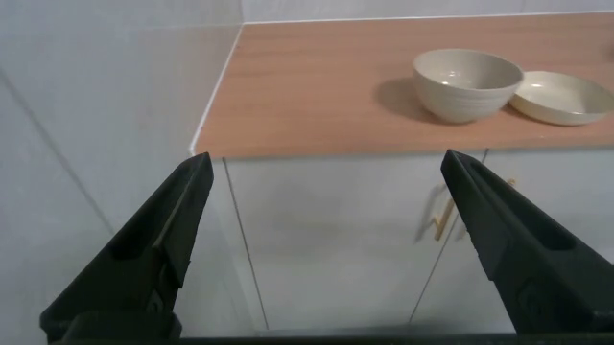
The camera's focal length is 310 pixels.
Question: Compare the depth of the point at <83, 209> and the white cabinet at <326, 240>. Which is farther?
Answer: The white cabinet at <326, 240>.

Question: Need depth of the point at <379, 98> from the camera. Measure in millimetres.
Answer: Approx. 505 millimetres.

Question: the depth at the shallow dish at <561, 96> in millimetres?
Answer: Approx. 491 millimetres.

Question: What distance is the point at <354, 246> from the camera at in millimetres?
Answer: Approx. 597 millimetres.

